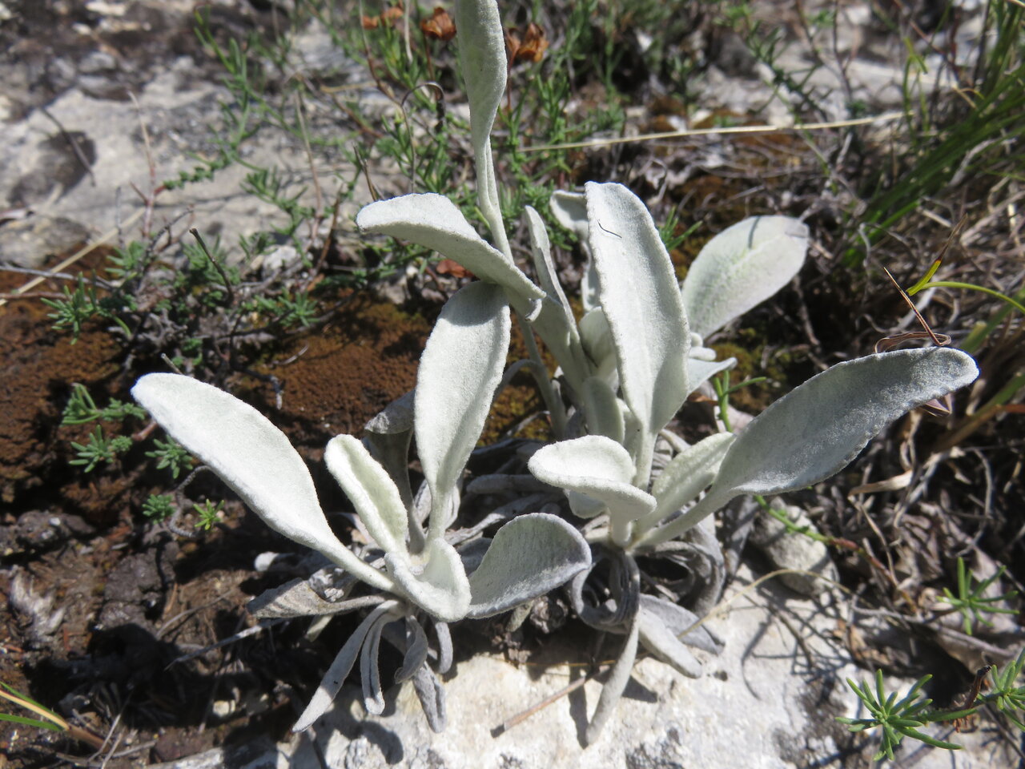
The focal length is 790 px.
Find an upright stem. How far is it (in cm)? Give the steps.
Pixel: (544, 380)
Endpoints: (519, 313), (564, 436)
Apparent size = sqrt((564 - 519)^2 + (436 - 313)^2) = 131 px
True size ≈ 2.2 cm
Distance = focal length * true size / apparent size = 790 * 2.2 / 131 = 13.3 cm
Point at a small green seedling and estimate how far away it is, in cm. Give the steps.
Pixel: (900, 716)
Endpoints: (838, 718), (972, 714)
Apparent size = sqrt((972 - 838)^2 + (718 - 714)^2) = 134 px
True size ≈ 1.9 cm
Distance = focal length * true size / apparent size = 790 * 1.9 / 134 = 11.2 cm
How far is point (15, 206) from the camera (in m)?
0.179
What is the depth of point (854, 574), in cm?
14.9
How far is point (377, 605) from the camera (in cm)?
11.9
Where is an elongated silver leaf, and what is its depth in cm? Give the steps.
Pixel: (826, 424)
Endpoints: (644, 538), (961, 351)
Apparent size = sqrt((961 - 644)^2 + (538 - 351)^2) = 368 px
True size ≈ 4.8 cm
Distance = focal length * true size / apparent size = 790 * 4.8 / 368 = 10.3 cm
